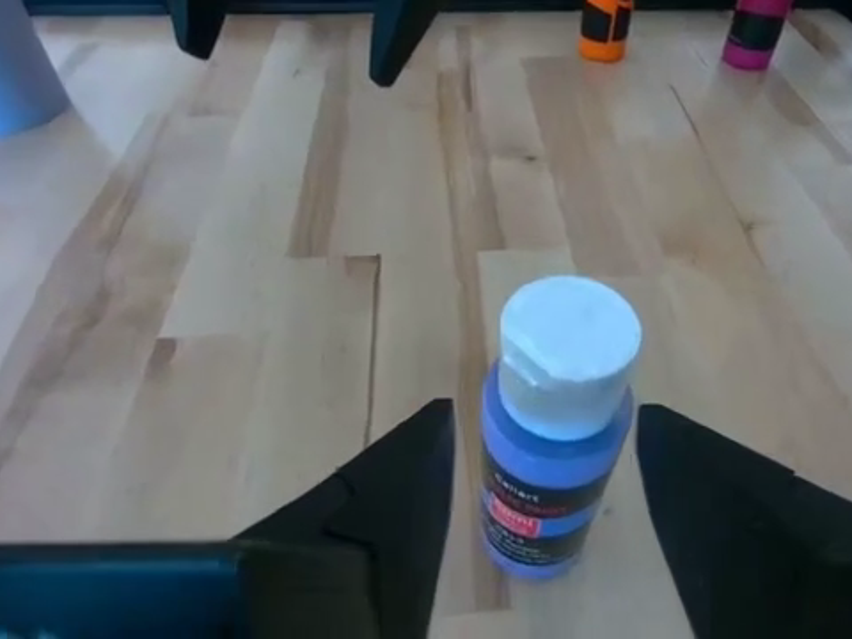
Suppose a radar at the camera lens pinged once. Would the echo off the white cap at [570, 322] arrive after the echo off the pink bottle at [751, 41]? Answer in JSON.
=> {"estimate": "no"}
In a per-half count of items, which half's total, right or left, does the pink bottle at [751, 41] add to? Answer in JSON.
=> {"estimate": "right"}
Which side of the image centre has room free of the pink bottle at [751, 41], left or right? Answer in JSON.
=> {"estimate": "left"}
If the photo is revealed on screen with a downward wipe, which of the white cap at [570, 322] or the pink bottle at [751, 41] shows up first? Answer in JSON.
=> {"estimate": "the pink bottle"}
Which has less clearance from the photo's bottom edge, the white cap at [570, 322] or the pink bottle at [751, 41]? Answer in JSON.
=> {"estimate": "the white cap"}
